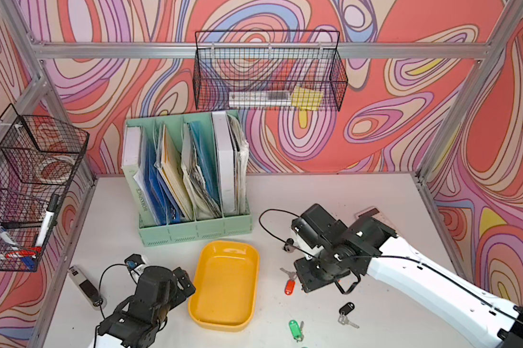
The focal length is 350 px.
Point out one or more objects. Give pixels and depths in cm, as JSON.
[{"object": "key with long green tag", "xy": [296, 330], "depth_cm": 88.9}]
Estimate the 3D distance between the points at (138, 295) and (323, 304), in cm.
50.7
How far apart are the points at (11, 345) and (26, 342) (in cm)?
6.6
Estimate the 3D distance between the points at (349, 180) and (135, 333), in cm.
93.1
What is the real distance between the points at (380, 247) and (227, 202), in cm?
60.0
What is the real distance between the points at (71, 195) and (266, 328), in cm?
76.7
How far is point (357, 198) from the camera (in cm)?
121.2
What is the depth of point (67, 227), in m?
1.139
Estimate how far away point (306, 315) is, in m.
0.913
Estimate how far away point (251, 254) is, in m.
0.950
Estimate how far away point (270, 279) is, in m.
0.978
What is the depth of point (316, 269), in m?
0.662
